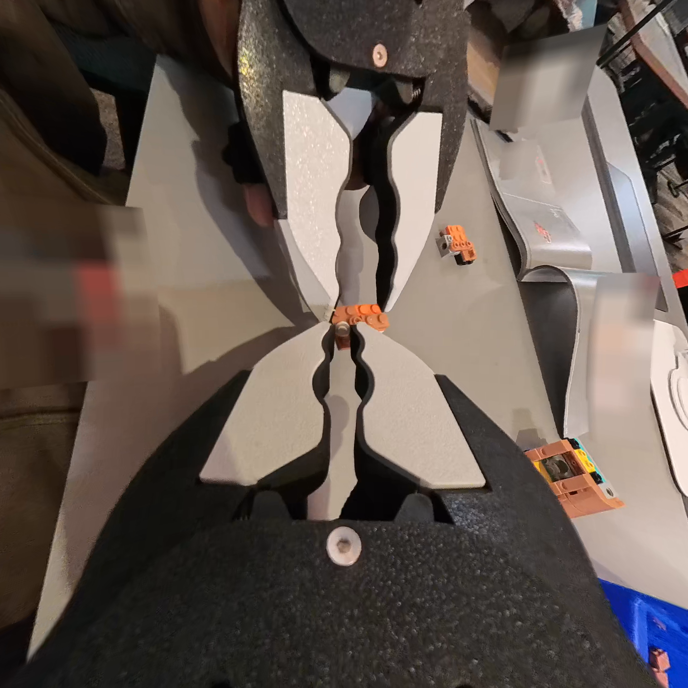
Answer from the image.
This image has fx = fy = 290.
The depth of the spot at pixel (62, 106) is 17.0 cm.
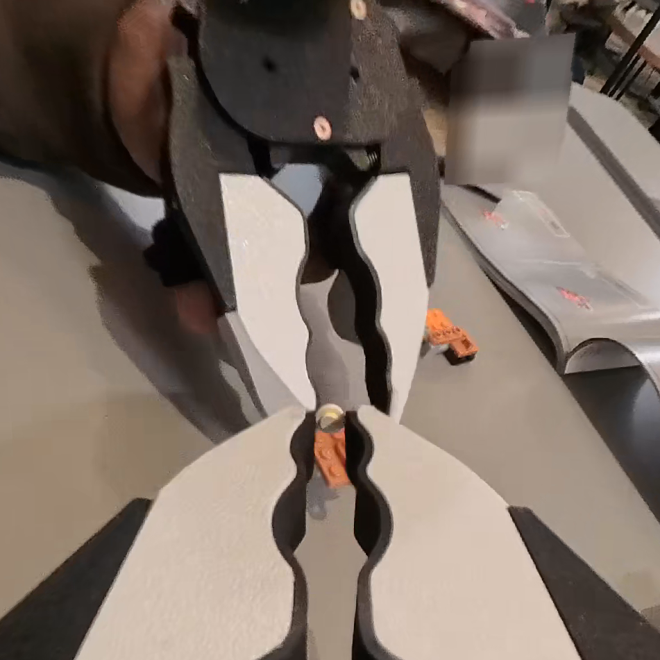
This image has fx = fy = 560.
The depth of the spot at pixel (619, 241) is 53.2 cm.
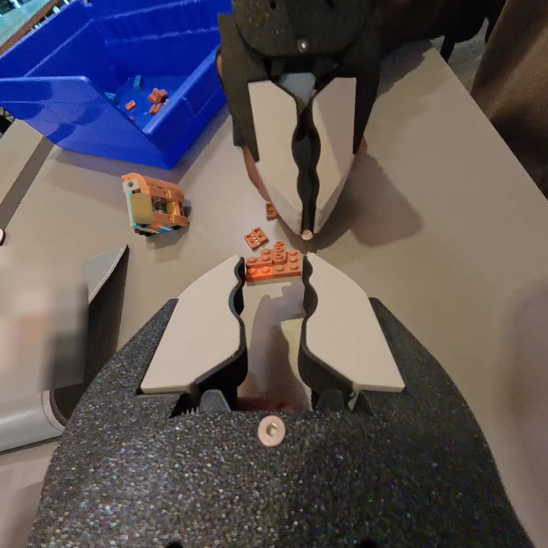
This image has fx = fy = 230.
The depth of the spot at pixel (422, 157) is 19.5 cm.
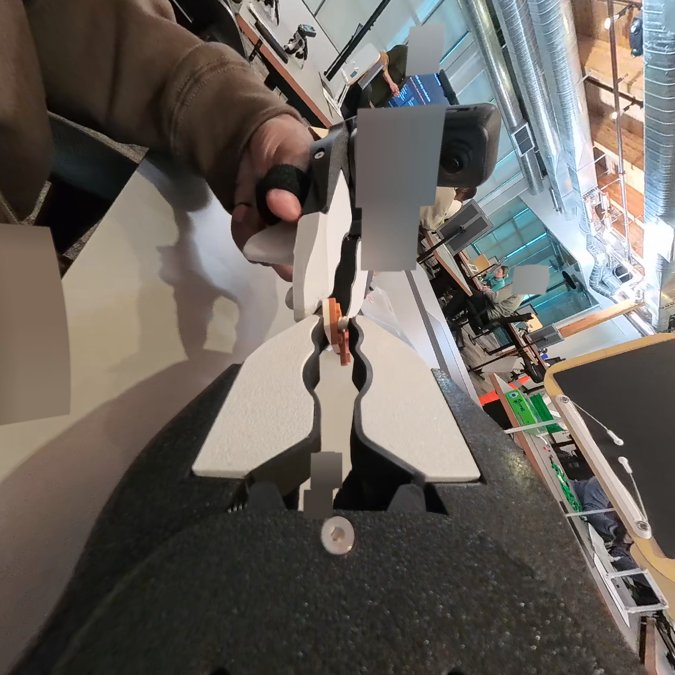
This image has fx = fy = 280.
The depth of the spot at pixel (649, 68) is 219.8 cm.
